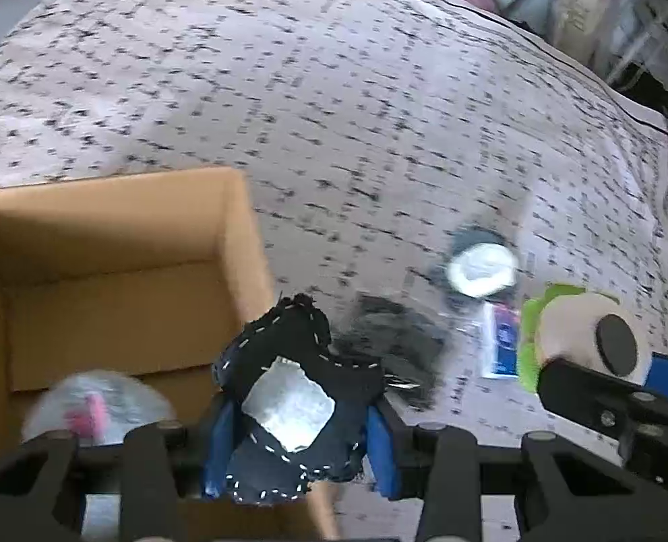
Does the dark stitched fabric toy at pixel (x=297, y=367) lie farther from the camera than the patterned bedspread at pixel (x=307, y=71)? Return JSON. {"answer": false}
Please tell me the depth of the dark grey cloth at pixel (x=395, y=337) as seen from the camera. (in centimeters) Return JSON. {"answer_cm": 30.3}
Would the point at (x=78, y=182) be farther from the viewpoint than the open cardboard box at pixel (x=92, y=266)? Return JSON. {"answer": false}
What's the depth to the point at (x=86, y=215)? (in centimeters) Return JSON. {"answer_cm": 24.2}
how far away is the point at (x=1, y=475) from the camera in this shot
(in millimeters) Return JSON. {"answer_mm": 70}
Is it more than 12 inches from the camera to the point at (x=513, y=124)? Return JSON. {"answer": true}
